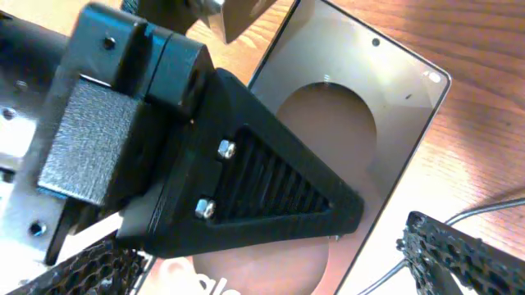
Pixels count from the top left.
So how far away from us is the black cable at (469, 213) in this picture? 20.8 centimeters
